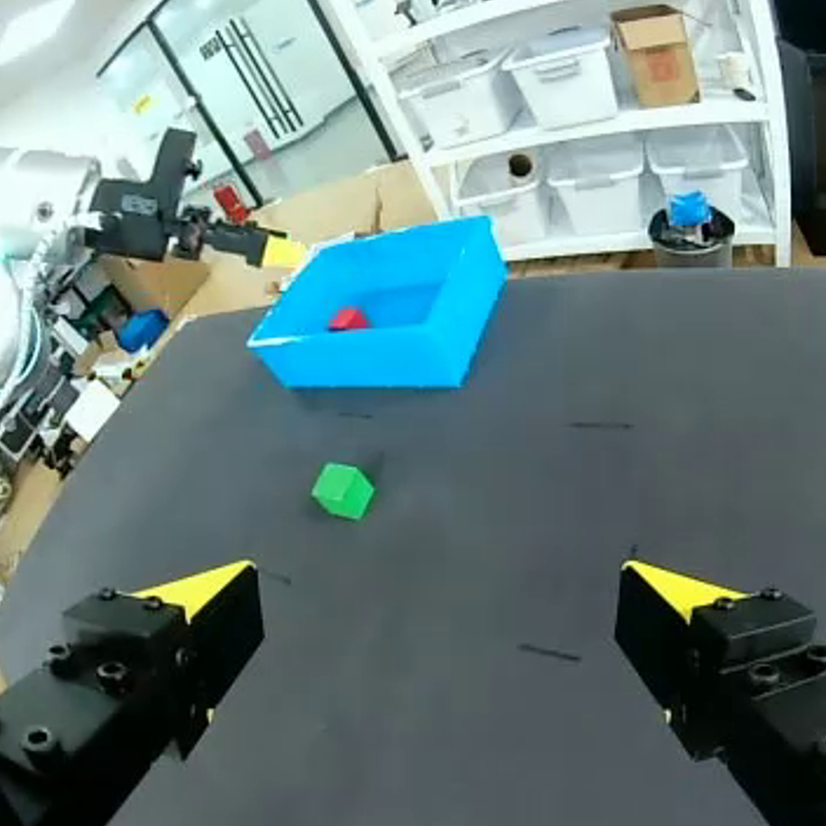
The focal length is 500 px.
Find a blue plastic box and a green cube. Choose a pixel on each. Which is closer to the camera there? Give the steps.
Blue plastic box: at (407, 271), depth: about 54.2 cm
Green cube: at (343, 489), depth: about 35.1 cm
Comparison: 35.1 < 54.2
Answer: green cube
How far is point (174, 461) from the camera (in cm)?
51.8
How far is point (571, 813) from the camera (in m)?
0.18
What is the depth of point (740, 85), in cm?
105.4
